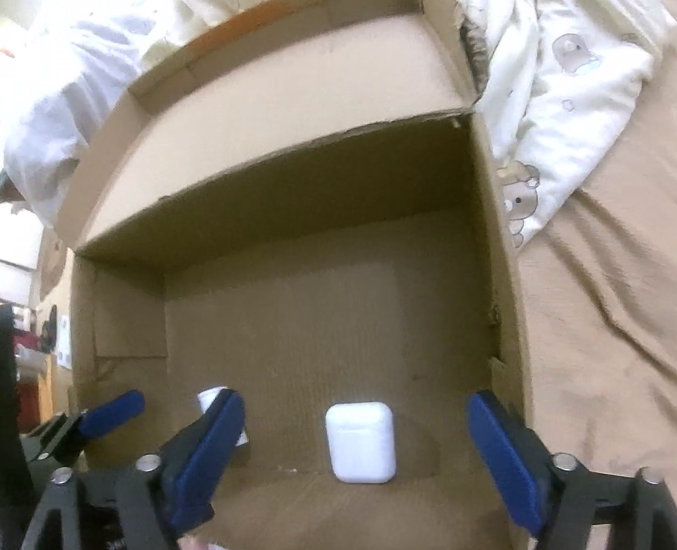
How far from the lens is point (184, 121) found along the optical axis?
0.713ft

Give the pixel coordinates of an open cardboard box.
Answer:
[502,267]

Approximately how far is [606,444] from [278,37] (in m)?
0.39

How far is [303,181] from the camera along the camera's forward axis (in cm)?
16.2

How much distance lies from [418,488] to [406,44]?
0.26 m

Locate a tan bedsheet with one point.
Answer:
(659, 309)

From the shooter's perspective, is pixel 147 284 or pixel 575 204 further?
pixel 147 284

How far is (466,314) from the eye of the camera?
0.19 metres

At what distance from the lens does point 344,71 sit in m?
0.16

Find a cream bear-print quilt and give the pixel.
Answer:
(550, 92)

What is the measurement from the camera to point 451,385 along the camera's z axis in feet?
0.61

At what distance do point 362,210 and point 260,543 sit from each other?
0.644 feet

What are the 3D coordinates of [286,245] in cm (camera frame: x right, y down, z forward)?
(-3.9, -2.2, 24.7)

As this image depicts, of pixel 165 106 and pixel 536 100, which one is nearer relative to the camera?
pixel 536 100

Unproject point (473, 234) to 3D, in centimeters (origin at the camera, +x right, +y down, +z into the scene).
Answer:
(8.3, -2.6, 19.5)

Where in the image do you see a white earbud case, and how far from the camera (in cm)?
[359, 441], 18.1 cm

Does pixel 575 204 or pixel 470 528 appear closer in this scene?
pixel 470 528

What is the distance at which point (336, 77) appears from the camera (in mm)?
159

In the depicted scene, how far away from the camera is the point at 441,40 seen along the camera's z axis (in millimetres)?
146

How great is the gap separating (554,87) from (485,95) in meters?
0.06

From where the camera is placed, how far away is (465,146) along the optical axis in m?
0.13
